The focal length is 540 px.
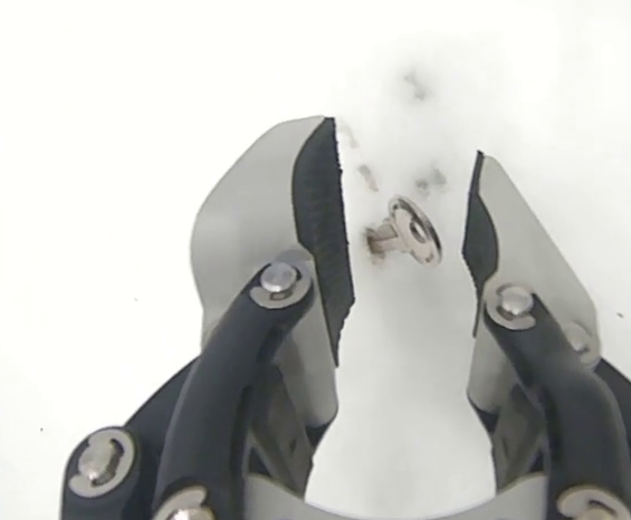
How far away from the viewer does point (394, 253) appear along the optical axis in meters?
0.16

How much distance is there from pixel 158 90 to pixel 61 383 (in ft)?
0.34

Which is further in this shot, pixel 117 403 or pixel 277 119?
pixel 117 403

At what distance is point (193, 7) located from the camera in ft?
0.53

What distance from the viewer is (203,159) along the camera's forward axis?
6.69 inches

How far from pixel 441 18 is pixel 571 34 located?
0.04 meters

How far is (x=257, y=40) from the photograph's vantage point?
6.17 inches

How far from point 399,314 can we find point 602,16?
101 mm

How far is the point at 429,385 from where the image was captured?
15.9cm

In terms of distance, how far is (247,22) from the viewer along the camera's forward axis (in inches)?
6.16

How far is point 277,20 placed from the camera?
0.15m

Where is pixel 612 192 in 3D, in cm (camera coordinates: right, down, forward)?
(8.0, -1.7, 13.3)

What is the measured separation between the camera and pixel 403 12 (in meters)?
0.14

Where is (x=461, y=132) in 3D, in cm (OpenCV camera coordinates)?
(4.0, -3.5, 14.2)

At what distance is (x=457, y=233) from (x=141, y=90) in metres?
0.11

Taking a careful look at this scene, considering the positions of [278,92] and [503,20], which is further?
[278,92]

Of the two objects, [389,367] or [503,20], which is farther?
[389,367]

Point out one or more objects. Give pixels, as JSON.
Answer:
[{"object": "small silver metal key", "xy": [407, 229]}]
